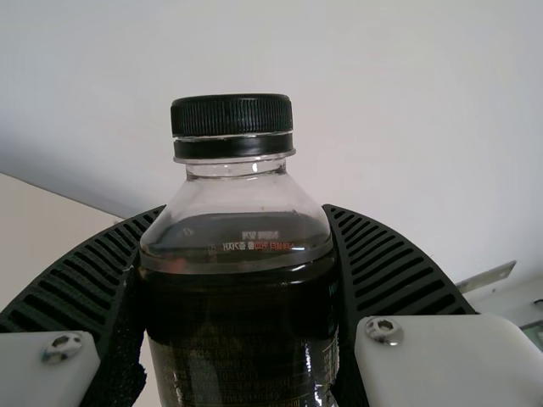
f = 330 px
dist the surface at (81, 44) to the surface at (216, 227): 0.428m.
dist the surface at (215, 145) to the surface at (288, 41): 0.418m.
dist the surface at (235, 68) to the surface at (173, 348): 0.445m.
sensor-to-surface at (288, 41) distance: 0.456m.
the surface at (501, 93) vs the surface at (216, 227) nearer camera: The surface at (216, 227).
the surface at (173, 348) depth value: 0.089m.
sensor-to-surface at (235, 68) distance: 0.471m.
